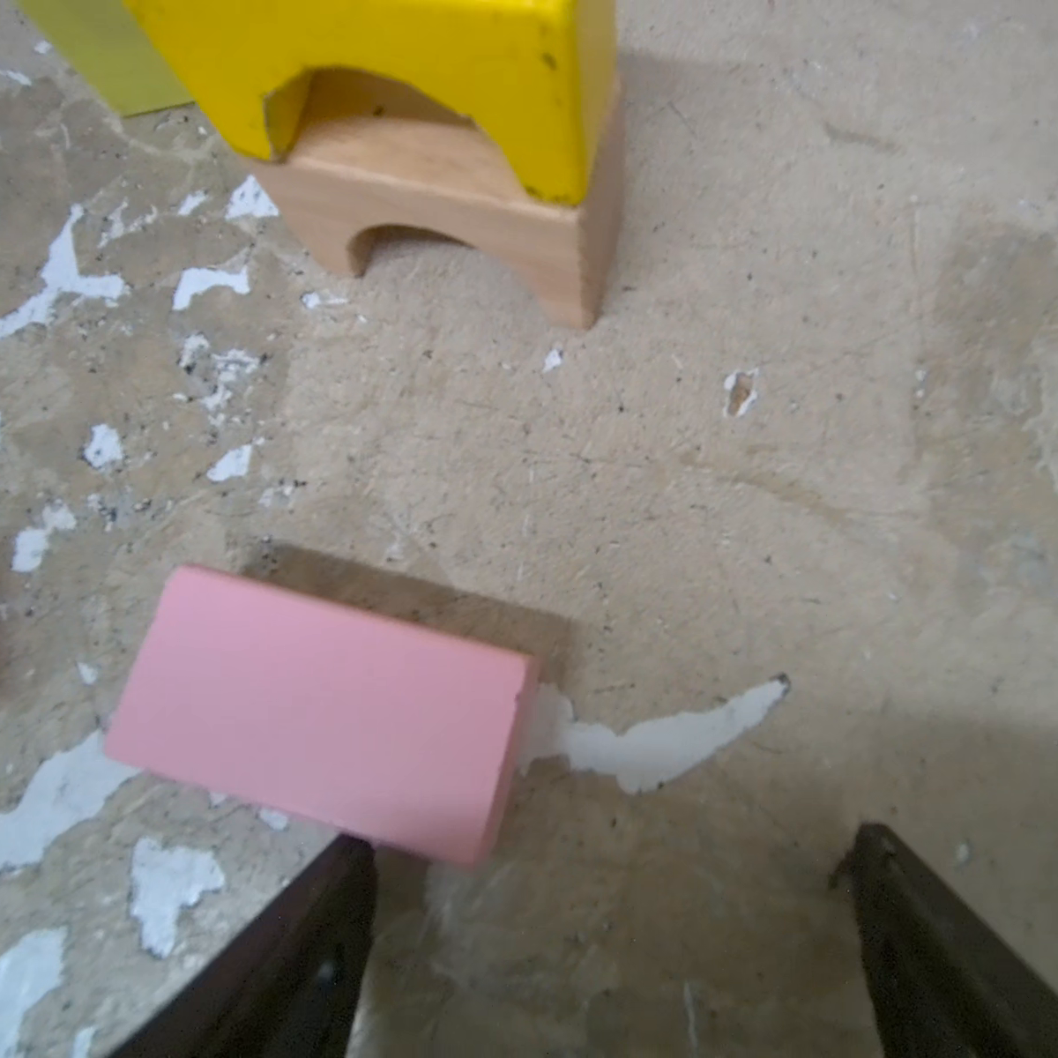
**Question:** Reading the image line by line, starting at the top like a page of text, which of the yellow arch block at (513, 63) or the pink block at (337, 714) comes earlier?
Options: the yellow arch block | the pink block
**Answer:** the yellow arch block

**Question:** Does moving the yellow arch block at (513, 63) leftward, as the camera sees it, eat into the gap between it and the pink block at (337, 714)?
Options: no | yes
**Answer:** yes

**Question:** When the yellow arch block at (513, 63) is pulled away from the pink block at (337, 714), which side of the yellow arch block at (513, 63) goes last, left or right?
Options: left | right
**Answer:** left

